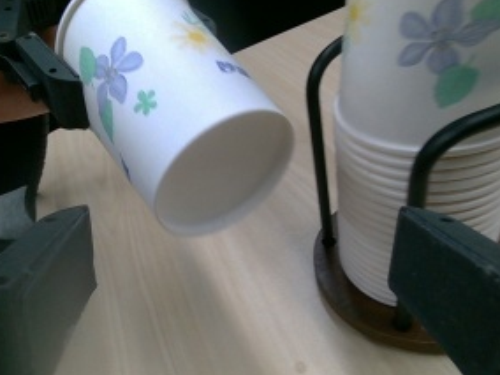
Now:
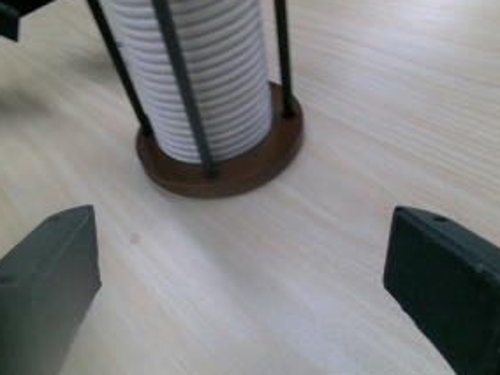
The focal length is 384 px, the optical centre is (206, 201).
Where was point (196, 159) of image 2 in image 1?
[388, 300]
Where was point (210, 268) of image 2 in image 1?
out of view
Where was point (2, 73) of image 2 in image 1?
hidden
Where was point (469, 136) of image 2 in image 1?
out of view
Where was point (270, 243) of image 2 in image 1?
out of view
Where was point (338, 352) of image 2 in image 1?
out of view
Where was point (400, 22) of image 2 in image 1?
out of view
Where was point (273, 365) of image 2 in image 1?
out of view
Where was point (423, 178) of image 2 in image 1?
out of view
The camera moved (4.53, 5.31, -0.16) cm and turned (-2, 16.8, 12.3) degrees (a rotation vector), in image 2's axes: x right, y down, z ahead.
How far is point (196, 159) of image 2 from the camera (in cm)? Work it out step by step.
Same point in image 1: (388, 300)
Lens distortion: small
Corrected for the turn = (388, 300) rotated by (2, -16.8, -12.3) degrees = (277, 252)
Shift in y = 252 - 159 = 93 px
Pixels from centre = 252 - 201 = 51 px
Depth = (focal length * move down - pixels from centre * move ahead) / shift = (384 * 5.31 - 51 * (-0.16)) / 93 = (2039.04 - (-8.16)) / 93 = 2047.2 / 93 = 22.0 cm
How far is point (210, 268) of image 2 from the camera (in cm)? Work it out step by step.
Same point in image 1: out of view, so can't triangulate
Estimated depth: about 19.0 cm
